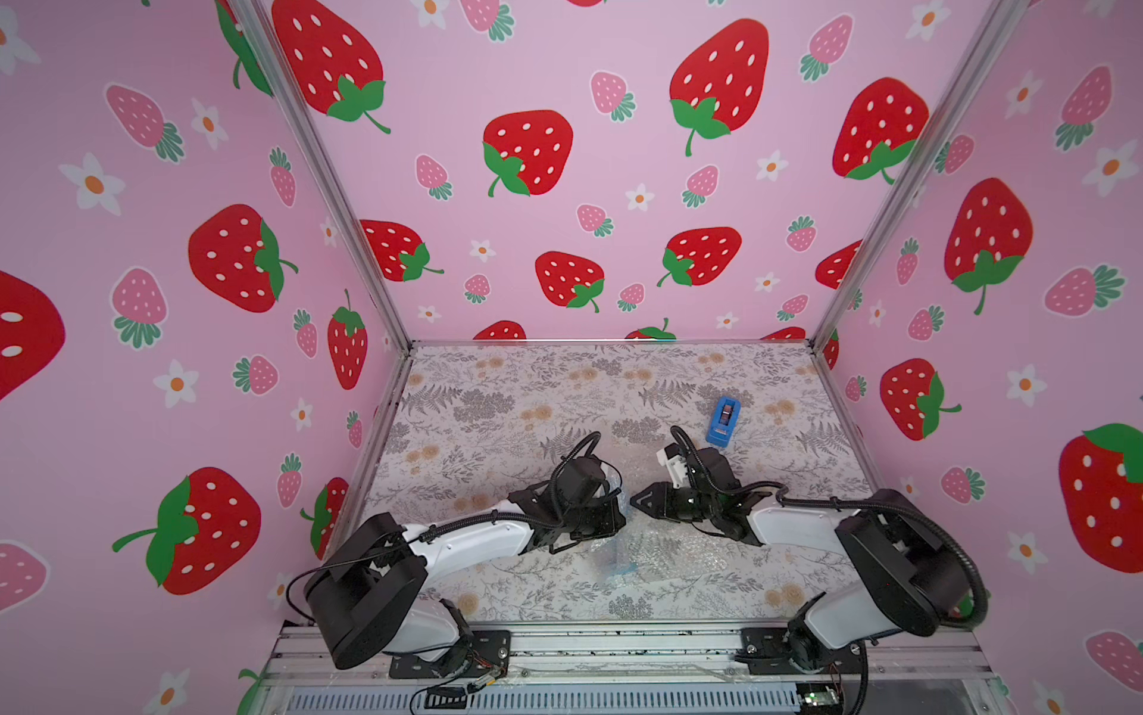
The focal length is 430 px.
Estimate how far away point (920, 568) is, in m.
0.46
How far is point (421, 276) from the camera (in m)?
1.11
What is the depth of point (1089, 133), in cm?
58.9
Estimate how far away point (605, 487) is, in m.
0.69
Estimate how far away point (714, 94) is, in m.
0.80
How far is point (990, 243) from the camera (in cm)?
73.5
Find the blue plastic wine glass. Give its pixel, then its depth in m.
(612, 559), 0.794 m
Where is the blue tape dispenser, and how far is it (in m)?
(725, 416), 1.026 m
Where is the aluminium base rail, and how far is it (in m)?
(553, 668), 0.745 m
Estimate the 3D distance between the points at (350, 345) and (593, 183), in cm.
66.9
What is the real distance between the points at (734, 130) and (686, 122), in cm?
10.0
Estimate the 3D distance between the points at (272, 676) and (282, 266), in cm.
71.6
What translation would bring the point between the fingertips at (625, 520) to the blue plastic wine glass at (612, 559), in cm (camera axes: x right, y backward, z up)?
-2.8, 4.2, -5.7
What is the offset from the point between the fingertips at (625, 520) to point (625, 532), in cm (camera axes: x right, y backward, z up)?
0.5, -5.4, -4.1
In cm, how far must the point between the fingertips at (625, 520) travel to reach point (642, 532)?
8.0
